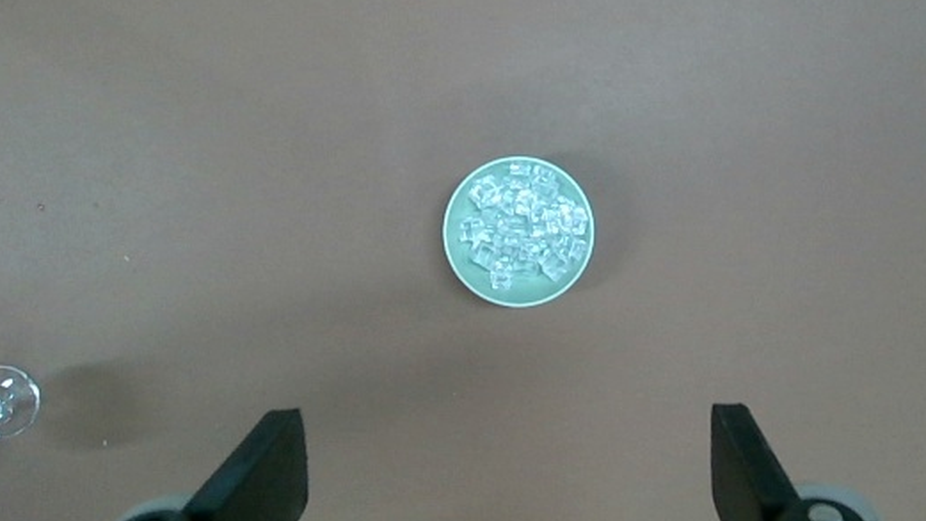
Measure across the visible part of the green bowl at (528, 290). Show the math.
Physical size ~ 13.7 cm
Opposite edges: (443, 232), (594, 232)
Size in pixels = 594 - 443 = 151 px
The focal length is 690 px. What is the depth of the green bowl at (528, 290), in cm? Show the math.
Distance from the camera = focal length * physical size / size in pixels = 690 * 13.7 / 151 = 62.6 cm
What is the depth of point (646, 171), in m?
0.669
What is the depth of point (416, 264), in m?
0.665
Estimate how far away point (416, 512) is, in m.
0.669
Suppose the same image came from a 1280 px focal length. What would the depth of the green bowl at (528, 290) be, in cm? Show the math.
Distance from the camera = focal length * physical size / size in pixels = 1280 * 13.7 / 151 = 116.1 cm
